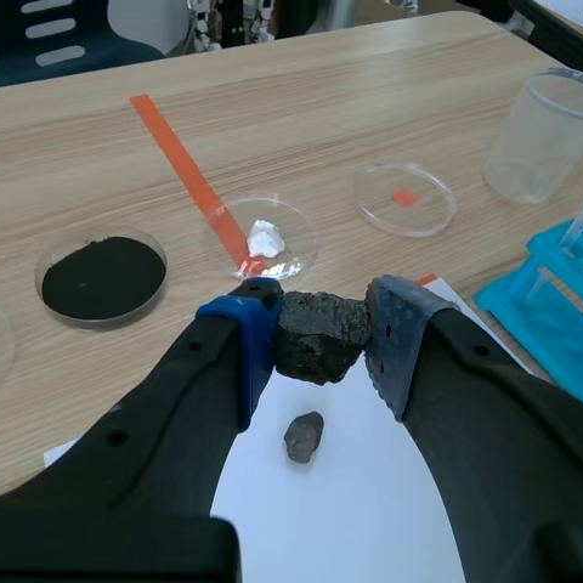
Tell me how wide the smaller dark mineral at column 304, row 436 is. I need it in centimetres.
1.9 centimetres.
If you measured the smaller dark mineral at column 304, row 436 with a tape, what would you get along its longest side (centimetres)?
3.0 centimetres.
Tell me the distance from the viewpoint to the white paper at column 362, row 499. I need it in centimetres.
26.2 centimetres.
